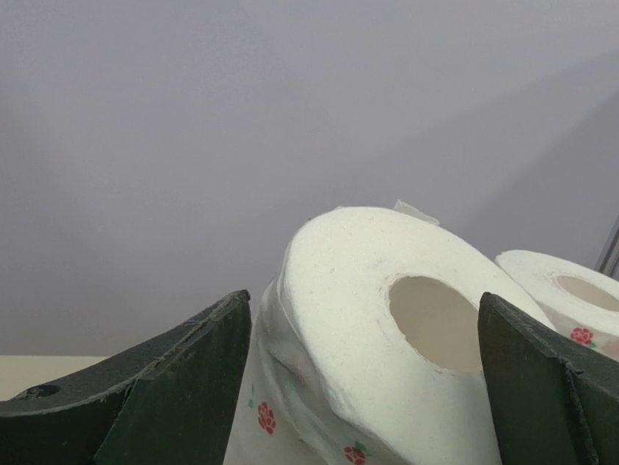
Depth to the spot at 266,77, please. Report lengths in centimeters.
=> about 45.5cm
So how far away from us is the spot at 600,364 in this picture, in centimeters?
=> about 8.6cm
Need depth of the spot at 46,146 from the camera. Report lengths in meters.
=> about 0.396m
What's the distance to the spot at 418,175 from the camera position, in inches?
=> about 23.2in
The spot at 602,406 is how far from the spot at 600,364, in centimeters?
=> about 2.2cm
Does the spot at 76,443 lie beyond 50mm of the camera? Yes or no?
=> yes
